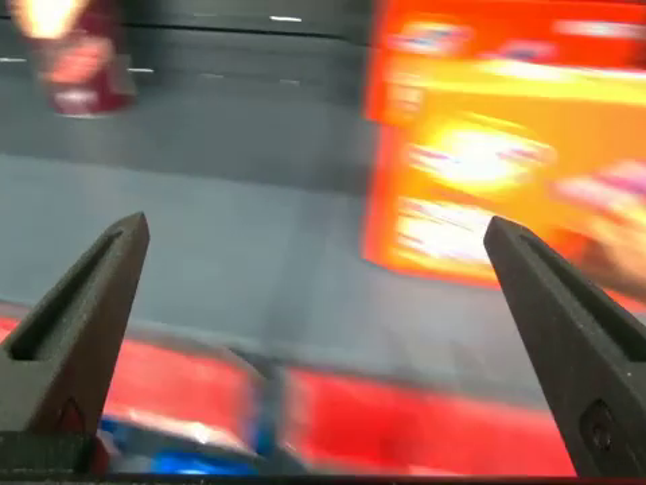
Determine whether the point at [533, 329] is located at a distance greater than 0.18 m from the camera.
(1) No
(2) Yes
1
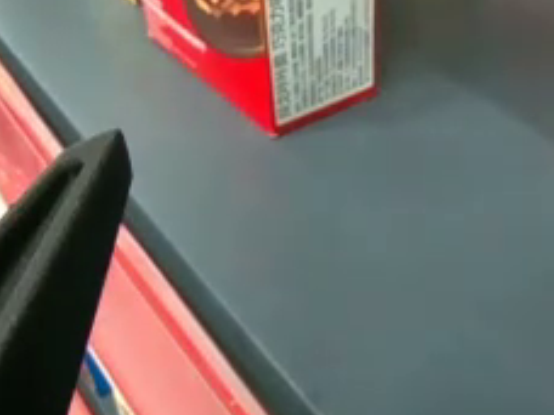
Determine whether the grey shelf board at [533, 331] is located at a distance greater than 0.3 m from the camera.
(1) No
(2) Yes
1
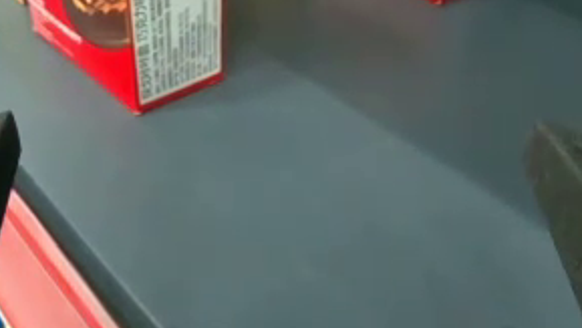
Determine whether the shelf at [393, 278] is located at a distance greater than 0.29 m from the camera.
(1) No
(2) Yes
1
